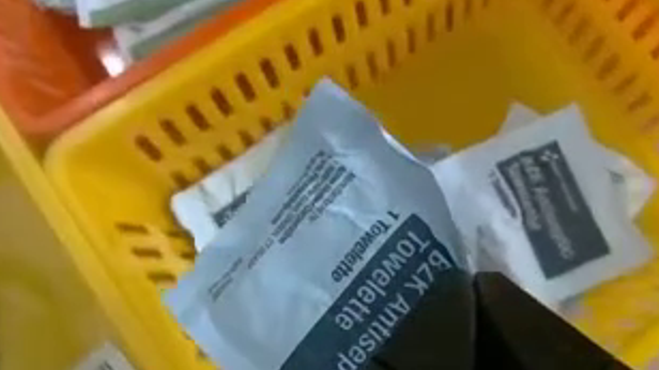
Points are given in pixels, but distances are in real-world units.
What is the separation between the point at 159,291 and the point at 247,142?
5.3 cm

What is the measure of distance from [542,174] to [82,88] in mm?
134

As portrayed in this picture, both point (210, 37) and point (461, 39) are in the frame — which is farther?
point (461, 39)

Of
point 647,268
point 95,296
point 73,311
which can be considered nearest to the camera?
point 95,296

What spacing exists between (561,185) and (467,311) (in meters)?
0.12

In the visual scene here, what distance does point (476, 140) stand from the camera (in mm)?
206

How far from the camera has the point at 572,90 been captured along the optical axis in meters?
0.21

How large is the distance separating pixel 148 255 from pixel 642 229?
0.451 feet

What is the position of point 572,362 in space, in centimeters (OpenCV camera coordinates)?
(2.6, 1.9, 7.1)

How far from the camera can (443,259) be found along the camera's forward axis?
112 millimetres

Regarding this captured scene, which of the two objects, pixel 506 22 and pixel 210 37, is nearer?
pixel 210 37

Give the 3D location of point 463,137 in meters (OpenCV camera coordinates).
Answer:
(0.041, -0.014, 0.207)

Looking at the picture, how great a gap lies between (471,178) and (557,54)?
0.167ft

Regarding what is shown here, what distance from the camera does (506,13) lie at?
21.2 centimetres

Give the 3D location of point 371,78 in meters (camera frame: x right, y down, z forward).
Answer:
(0.013, -0.032, 0.208)

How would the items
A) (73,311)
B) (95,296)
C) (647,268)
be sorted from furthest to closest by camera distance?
(73,311), (647,268), (95,296)

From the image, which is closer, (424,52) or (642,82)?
(642,82)

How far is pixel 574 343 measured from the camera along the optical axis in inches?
3.01

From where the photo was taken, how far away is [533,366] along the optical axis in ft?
0.23

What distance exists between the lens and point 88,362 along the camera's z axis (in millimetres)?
200

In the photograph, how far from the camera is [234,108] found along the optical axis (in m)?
0.18

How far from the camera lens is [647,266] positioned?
18.3 centimetres

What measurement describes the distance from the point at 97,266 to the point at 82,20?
0.09 metres
